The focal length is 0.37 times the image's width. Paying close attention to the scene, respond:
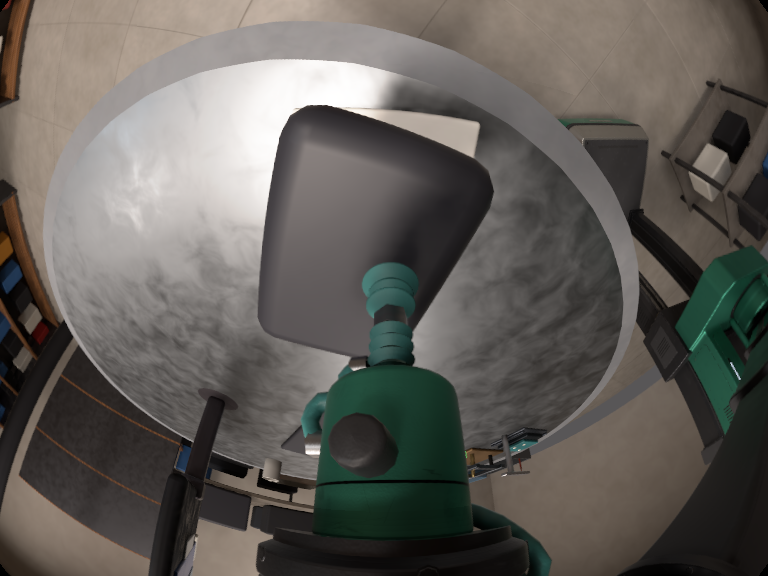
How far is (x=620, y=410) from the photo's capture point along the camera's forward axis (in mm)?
3249

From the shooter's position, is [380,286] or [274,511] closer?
[380,286]

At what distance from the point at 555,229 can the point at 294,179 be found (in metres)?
0.329

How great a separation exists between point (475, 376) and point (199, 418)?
891 mm

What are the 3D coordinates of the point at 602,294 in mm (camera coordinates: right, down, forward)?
(365, 11, 378)

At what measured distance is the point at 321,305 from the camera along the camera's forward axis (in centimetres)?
13.3

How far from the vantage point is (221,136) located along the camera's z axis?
0.237 m

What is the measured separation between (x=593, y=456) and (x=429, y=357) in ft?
17.129

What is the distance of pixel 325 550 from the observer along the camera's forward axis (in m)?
0.032

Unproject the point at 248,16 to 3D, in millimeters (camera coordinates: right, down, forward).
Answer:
(-546, -1094, 677)

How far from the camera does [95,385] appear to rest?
5.579ft

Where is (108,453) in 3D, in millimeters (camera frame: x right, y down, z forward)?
(-2553, 1533, 1412)

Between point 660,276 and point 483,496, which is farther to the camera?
point 483,496

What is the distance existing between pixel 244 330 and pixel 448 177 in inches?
17.41

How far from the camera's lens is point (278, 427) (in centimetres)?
72.6

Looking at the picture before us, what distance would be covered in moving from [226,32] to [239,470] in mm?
2876

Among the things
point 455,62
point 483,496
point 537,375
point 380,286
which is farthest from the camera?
point 483,496

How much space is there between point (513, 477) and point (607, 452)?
2088 mm

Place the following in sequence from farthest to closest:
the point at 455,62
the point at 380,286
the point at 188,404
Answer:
the point at 188,404 → the point at 455,62 → the point at 380,286

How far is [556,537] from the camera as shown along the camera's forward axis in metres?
2.927

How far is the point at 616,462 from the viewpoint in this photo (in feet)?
9.357

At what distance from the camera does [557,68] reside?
799 mm

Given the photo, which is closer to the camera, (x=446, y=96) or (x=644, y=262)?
(x=446, y=96)
